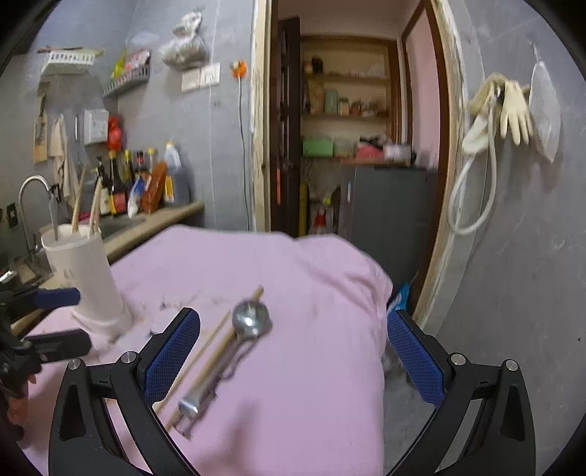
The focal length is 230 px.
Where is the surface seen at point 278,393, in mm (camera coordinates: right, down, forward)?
(-11, 133, 169)

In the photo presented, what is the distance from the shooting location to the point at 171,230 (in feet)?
1.709

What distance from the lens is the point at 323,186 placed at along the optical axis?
6.695ft

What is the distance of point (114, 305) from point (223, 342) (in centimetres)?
15.1

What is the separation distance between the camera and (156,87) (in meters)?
0.664

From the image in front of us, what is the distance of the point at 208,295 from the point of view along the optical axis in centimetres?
30.3

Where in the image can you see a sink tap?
(22, 196)

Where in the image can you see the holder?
(88, 275)

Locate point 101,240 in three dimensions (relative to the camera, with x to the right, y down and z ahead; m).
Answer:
(-0.221, -0.005, 0.193)

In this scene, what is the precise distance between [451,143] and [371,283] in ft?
2.219

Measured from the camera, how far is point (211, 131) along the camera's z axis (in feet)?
2.364

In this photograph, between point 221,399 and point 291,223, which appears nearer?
point 221,399

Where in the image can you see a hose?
[491, 110]

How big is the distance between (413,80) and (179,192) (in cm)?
178.2

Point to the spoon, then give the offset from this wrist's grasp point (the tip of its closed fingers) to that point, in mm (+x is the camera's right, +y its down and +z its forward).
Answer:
(234,348), offset (-61, 75, 90)

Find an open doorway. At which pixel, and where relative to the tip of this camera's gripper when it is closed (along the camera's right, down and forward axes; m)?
[352,128], offset (0.550, -1.078, 1.655)

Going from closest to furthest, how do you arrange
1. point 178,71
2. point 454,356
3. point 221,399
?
point 454,356
point 221,399
point 178,71

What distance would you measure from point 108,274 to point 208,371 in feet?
0.544

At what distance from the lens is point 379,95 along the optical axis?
5.286ft

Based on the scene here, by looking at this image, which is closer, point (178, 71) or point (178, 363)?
point (178, 363)

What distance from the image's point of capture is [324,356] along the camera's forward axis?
0.207 meters

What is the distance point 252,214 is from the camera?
0.831 m
